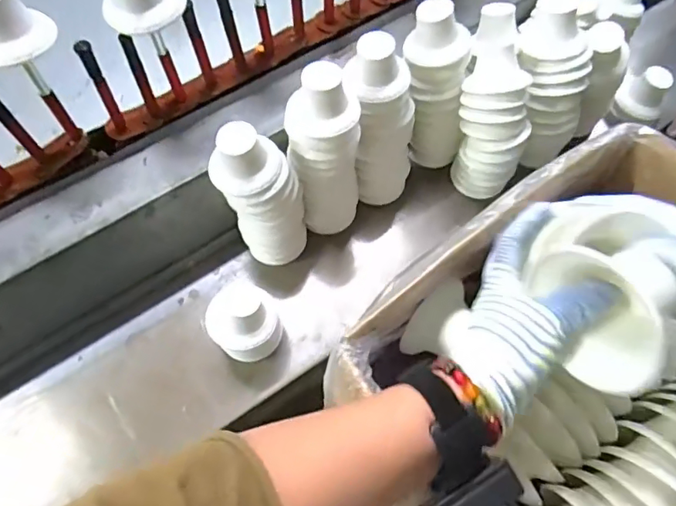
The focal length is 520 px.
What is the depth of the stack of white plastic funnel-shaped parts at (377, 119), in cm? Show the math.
Opposite edges: (372, 31), (392, 202)
Real size ~ 26.5 cm
Apparent size = sqrt((392 - 372)**2 + (202 - 31)**2) = 172 px
Distance from the camera = focal length * real size / apparent size = 520 * 26.5 / 172 = 80.1 cm
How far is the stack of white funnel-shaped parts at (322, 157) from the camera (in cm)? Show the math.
Opposite edges: (322, 60), (322, 235)
Real size ~ 25.7 cm
Apparent size = 235 - 60 = 175 px
Distance from the camera = focal length * real size / apparent size = 520 * 25.7 / 175 = 76.4 cm
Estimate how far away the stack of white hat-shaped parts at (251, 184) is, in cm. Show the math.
Opposite edges: (224, 124), (297, 257)
Real size ~ 22.1 cm
Apparent size = sqrt((297 - 224)**2 + (257 - 124)**2) = 152 px
Distance from the camera = focal length * real size / apparent size = 520 * 22.1 / 152 = 75.6 cm
